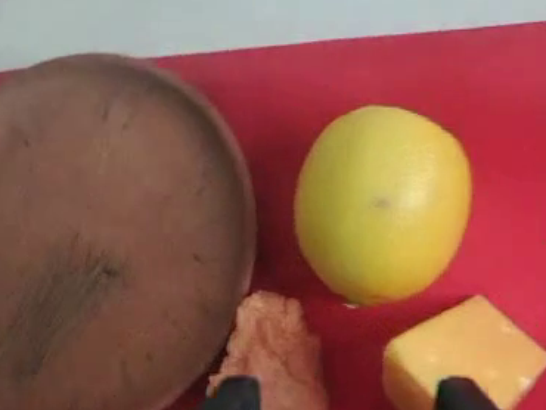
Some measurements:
> Please tell me the depth of pixel (136,395) as seen from the camera. Round it. Tell me briefly.
The depth of pixel (136,395) is 27 centimeters.
> What's the length of the vector from pixel (136,395) to the plate @ (74,242)? Round it. Tell me briefly.
The plate @ (74,242) lies at a distance from pixel (136,395) of about 7 centimeters.
> Guess how far the plate @ (74,242) is from the lens. Round it. Tell me briefly.
Seen from the camera, the plate @ (74,242) lies at a depth of 30 centimeters.
> Looking at this photo, what's the depth of the yellow fruit @ (385,204)? Round it. Tell me briefly.
The distance between the lens and the yellow fruit @ (385,204) is 21 centimeters.
> what depth is pixel (11,47) at
Round it. Tell me briefly.
Pixel (11,47) is at a depth of 34 centimeters.
> Camera distance of pixel (447,73)? Round it. Tell me briefly.
From the lens, pixel (447,73) is about 26 centimeters away.
> Depth check: which is nearer the camera, pixel (238,213) or pixel (430,167)? Tell me briefly.
Between pixel (238,213) and pixel (430,167), the one that comes first in depth is pixel (430,167).
